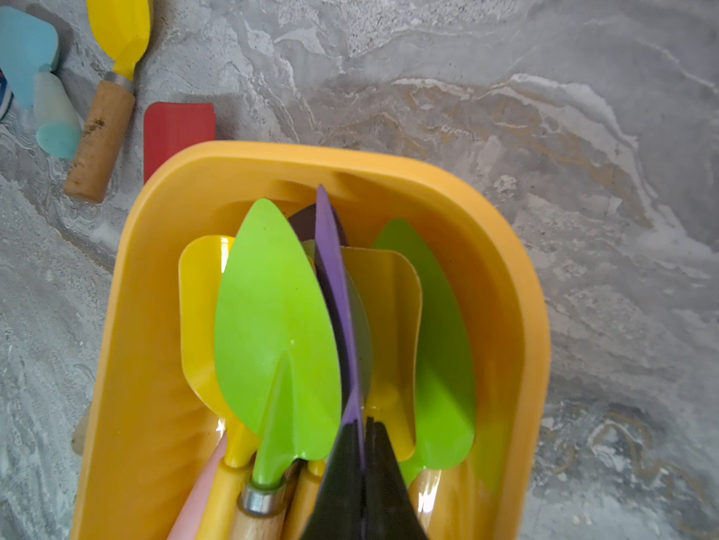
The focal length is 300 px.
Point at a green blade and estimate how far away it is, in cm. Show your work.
Position in the image: (276, 353)
Endpoints: (247, 214), (295, 458)
Size in pixels = √((295 − 247)² + (458 − 214)²) = 249 px
Physical size ≈ 9.5 cm
Distance from the camera = focal length × physical size / size in pixels = 300 × 9.5 / 249 = 11.4 cm
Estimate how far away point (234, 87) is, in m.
0.198
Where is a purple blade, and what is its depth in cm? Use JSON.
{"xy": [330, 259], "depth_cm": 10.2}
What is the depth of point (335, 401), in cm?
10.9
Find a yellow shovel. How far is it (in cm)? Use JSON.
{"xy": [120, 19], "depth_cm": 22.3}
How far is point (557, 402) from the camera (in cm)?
12.9
